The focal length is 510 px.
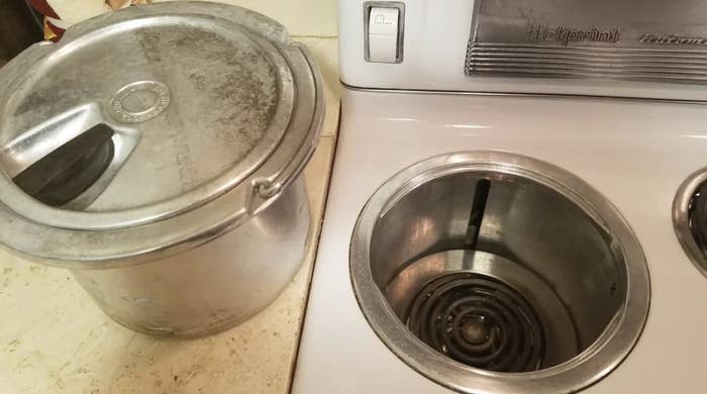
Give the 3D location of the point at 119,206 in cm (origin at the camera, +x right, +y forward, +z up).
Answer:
(-16, 35, -1)

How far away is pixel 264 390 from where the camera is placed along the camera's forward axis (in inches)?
16.4

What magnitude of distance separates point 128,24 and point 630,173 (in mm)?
567

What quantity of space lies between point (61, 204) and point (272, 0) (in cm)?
51

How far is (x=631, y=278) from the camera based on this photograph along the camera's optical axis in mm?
519

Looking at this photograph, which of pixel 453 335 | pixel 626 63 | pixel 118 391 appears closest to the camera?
pixel 118 391

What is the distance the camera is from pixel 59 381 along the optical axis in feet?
1.39

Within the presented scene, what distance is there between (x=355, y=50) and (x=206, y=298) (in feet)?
1.08

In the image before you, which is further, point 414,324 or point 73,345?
point 414,324

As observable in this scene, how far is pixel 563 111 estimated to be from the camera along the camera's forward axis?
628mm

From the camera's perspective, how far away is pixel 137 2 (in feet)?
2.29

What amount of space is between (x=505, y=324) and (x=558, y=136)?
255mm

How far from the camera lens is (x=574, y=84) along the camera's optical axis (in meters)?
0.60

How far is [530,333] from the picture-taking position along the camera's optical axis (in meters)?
0.68

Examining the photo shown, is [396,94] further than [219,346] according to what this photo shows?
Yes

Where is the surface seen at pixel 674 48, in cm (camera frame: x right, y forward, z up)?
(35, 56, 16)

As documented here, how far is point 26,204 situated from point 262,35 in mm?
239

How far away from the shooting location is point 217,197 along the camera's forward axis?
0.35m

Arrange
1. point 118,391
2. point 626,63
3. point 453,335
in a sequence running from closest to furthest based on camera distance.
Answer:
point 118,391 → point 626,63 → point 453,335

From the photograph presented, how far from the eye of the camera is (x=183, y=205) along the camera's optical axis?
344mm

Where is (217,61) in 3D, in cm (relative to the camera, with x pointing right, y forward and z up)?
(-12, 45, 12)

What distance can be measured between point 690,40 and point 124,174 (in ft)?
1.90

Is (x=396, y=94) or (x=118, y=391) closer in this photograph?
(x=118, y=391)
